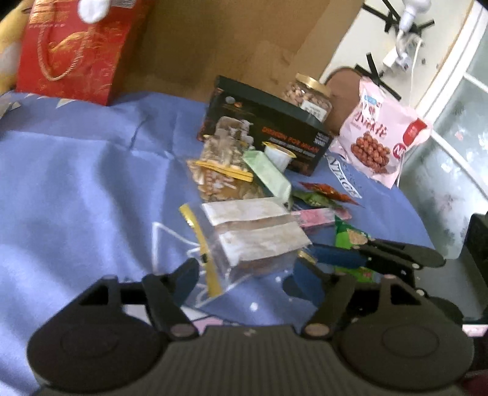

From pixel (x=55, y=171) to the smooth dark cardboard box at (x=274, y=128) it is 28.3 cm.
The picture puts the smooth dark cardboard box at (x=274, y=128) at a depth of 31.1 cm.
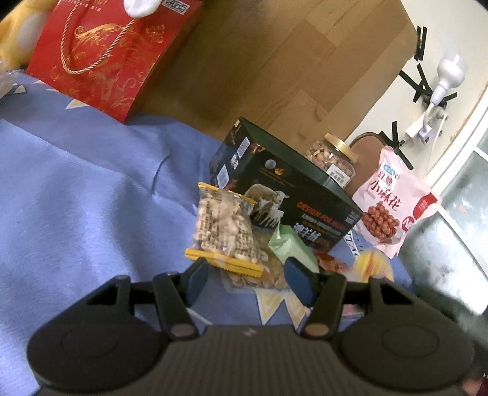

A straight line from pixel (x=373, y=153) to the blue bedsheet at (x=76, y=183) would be 58.9 cm long.
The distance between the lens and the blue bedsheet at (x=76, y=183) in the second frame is 13.8 cm.
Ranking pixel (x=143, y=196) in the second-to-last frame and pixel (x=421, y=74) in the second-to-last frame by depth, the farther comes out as pixel (x=421, y=74) in the second-to-last frame.
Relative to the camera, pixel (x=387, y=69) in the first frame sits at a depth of 45.2 cm.
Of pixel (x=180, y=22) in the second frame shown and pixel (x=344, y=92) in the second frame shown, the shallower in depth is pixel (x=180, y=22) in the second frame shown.
